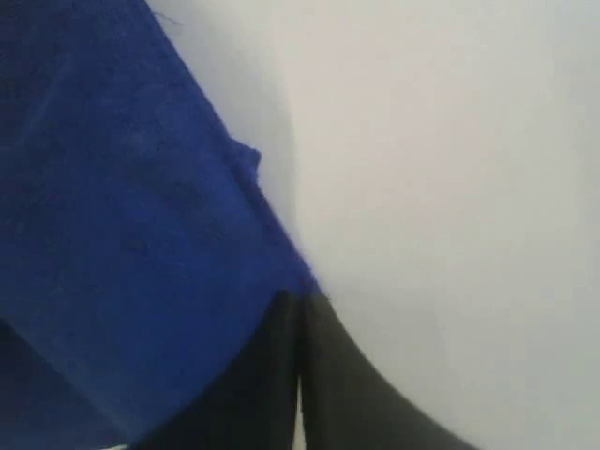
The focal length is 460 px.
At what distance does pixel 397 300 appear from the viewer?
0.124 metres

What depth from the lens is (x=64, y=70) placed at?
12.2cm

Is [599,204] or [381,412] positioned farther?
[599,204]

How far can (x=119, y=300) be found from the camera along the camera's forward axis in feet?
0.410

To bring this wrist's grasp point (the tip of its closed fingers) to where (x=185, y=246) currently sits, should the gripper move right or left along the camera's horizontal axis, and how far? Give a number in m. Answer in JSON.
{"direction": "left", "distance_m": 0.030}

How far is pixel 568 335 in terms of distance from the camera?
0.115 metres

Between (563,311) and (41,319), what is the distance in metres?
0.136

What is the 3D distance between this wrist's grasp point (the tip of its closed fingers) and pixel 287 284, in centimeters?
1.1

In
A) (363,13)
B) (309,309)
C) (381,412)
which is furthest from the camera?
(363,13)

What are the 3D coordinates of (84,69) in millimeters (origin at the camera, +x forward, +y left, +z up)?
(122, 56, 35)

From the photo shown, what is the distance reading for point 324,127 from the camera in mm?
129

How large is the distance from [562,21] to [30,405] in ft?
0.573

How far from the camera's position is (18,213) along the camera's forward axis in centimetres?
12.5

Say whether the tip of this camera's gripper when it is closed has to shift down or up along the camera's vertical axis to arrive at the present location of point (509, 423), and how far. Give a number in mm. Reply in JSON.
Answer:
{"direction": "down", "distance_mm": 23}

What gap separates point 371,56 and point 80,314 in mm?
105

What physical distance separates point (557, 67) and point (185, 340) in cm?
11.8

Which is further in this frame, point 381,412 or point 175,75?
point 175,75

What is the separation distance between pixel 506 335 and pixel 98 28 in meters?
0.131

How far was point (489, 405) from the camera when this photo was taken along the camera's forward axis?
4.67 inches

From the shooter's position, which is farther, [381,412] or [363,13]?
[363,13]

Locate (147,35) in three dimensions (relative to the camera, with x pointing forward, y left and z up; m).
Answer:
(0.122, 0.040, 0.044)

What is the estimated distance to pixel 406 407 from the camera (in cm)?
7.0

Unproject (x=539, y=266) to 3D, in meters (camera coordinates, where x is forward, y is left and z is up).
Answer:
(0.117, -0.060, -0.016)

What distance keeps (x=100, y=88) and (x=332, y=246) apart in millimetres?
75

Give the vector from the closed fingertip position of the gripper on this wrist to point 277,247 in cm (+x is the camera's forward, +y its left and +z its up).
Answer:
(0.3, 0.5, 2.0)

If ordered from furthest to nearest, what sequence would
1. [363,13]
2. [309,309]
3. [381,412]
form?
[363,13] → [309,309] → [381,412]

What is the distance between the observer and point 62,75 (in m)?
0.122
